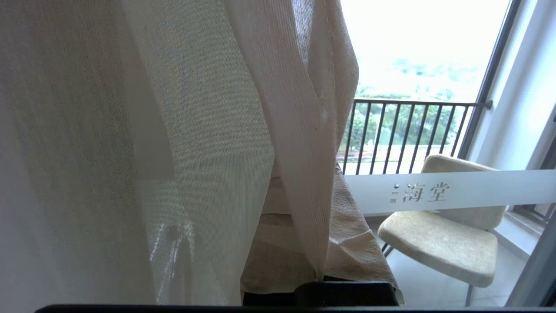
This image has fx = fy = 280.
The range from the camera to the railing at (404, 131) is 2.12 metres.
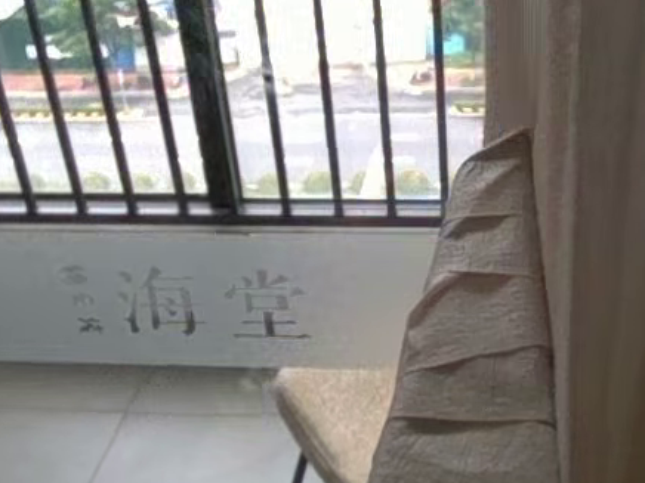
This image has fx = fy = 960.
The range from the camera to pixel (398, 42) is 1.78 metres.
